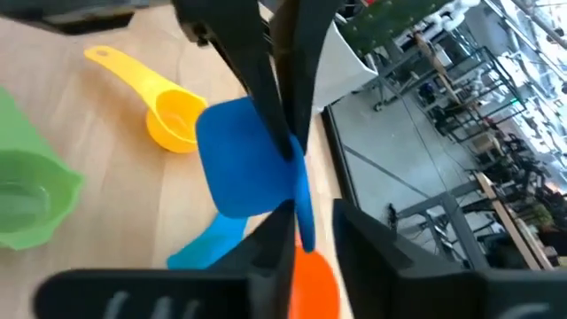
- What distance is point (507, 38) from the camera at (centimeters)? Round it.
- It's about 443 cm away.
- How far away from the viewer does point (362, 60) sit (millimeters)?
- Close to 496 mm.
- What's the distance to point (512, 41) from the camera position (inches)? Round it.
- It's about 173 in away.
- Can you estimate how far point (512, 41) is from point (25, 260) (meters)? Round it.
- Somewhere around 5.92 m.
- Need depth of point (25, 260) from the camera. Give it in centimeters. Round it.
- Estimated at 18 cm.
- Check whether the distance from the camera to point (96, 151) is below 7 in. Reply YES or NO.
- NO.
